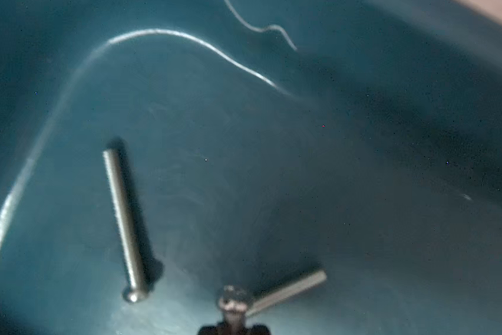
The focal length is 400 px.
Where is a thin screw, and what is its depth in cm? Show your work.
Pixel: (137, 290)
Endpoints: (115, 149), (137, 302)
Apparent span = √((137 - 115)² + (302 - 149)²) = 155 px
Physical span ≈ 4.5 cm
Depth = focal length × physical span / apparent span = 400 × 4.5 / 155 = 11.6 cm
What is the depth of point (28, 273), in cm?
12.8
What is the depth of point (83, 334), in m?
0.128
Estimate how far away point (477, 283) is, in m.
0.116
